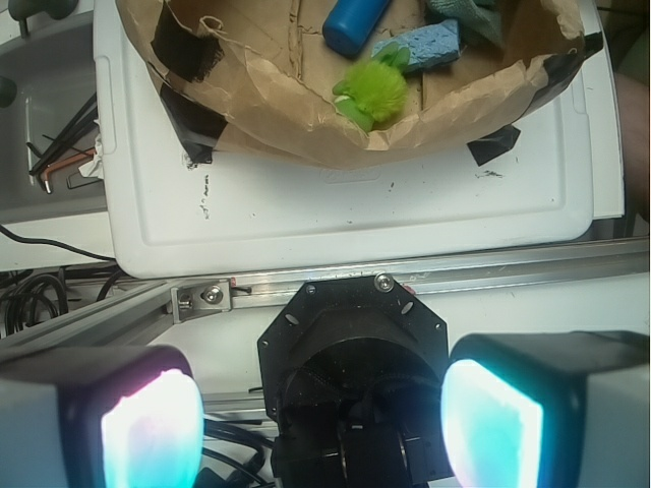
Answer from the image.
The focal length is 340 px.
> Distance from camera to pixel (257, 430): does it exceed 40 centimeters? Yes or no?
no
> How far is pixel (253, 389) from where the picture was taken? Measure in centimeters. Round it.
27 centimeters
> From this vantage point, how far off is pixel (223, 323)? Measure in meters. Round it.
0.28 meters
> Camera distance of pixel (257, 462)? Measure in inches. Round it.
11 inches
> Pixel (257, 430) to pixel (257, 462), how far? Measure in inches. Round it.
1 inch
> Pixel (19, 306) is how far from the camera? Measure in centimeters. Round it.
29 centimeters
